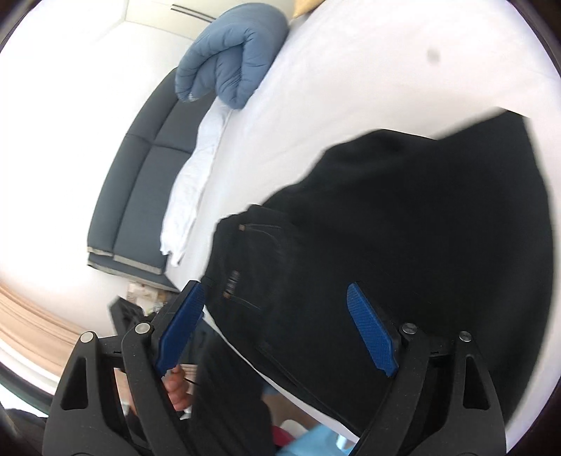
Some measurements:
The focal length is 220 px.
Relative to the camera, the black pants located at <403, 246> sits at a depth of 15.0 cm.
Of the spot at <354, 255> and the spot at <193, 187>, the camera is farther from the spot at <193, 187>.
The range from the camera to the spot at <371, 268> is 16.8 cm.
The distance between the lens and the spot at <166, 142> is 160.3 cm.
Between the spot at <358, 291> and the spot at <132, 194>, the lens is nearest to the spot at <358, 291>.
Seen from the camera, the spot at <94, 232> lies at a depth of 134.3 cm.
